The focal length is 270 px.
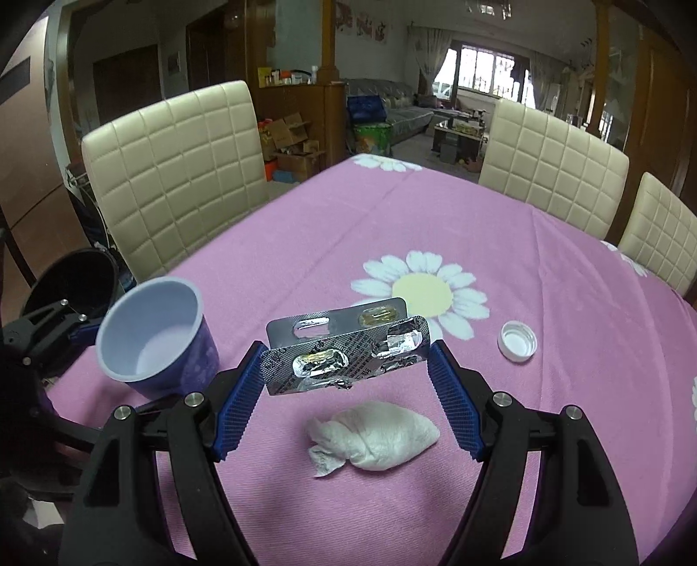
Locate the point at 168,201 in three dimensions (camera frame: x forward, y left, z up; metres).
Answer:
(0.430, 0.356, 0.161)

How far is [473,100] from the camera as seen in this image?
4160 mm

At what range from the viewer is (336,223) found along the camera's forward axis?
351 mm

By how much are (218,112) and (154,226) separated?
27.1cm

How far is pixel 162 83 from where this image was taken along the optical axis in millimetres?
2399

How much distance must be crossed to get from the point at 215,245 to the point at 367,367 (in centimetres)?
28.5

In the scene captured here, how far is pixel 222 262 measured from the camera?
11.44 inches

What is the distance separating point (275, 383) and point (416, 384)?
0.125 metres

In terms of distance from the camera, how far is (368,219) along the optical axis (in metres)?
0.358

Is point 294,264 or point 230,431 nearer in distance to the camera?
point 230,431

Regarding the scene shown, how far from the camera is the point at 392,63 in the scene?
12.276 feet

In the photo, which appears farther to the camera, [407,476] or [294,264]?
[294,264]

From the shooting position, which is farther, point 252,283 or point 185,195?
point 185,195

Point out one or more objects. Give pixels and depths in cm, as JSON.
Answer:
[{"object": "crumpled white tissue", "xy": [375, 437], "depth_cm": 13.8}, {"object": "white bottle cap", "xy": [518, 341], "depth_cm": 21.1}]

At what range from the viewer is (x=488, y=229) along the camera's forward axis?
356mm

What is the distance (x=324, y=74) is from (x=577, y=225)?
2145 millimetres

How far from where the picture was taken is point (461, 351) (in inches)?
8.38

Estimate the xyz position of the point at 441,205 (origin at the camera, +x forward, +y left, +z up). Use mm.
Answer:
(398, -147, 123)
